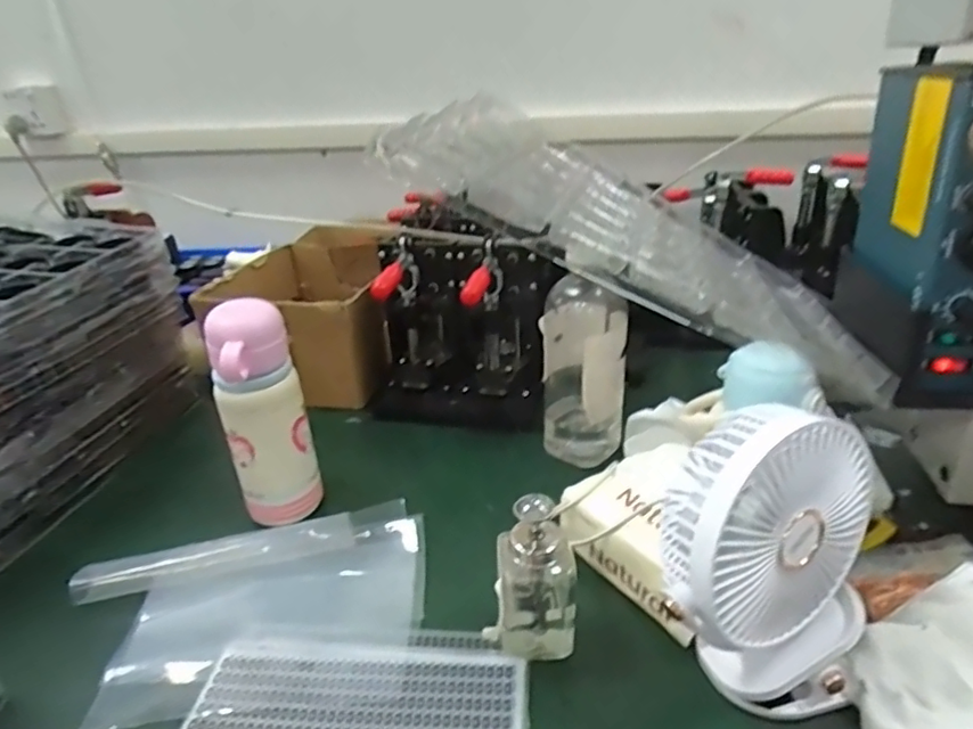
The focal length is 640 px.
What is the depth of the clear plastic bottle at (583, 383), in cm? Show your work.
Endpoints: (582, 278), (582, 468)
Real span: about 20.1 cm
Span in pixels = 468 - 278 = 190 px
Depth = focal length * real span / span in pixels = 640 * 20.1 / 190 = 67.7 cm
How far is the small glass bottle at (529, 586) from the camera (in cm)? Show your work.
Endpoints: (539, 493), (527, 660)
Real span: about 12.0 cm
Span in pixels = sqrt((539 - 527)^2 + (660 - 493)^2) = 167 px
Depth = focal length * real span / span in pixels = 640 * 12.0 / 167 = 46.0 cm
